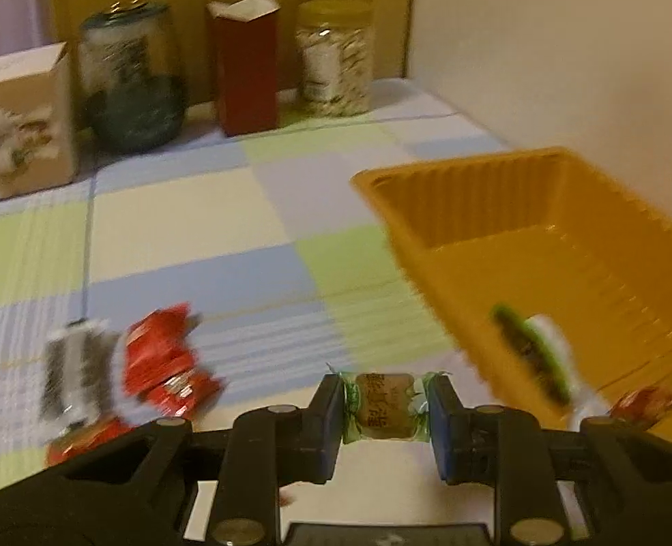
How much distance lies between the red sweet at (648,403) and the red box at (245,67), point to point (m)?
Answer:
0.501 meters.
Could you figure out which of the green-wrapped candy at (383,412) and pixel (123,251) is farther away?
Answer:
Pixel (123,251).
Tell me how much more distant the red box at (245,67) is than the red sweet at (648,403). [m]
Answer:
0.287 meters.
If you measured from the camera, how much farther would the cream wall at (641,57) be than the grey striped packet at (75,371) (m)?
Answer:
0.084 meters.
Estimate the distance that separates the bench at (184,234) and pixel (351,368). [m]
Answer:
0.204 meters.
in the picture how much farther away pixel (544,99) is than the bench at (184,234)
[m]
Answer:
0.072 meters.
